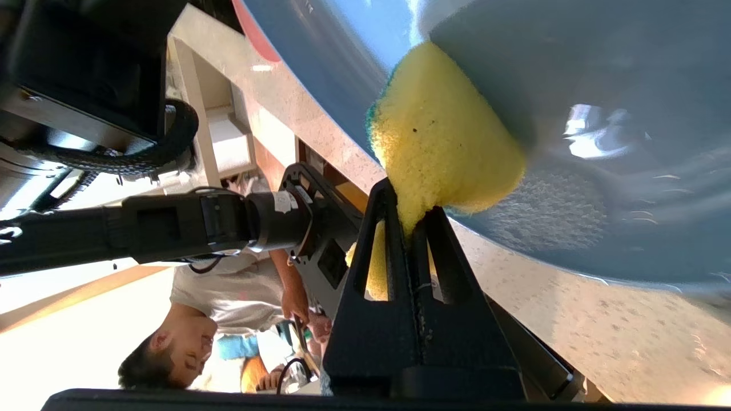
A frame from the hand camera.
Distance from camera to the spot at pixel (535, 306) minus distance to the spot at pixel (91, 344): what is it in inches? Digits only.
-97
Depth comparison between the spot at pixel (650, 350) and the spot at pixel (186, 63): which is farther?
spot at pixel (186, 63)
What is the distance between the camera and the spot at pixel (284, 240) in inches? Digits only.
21
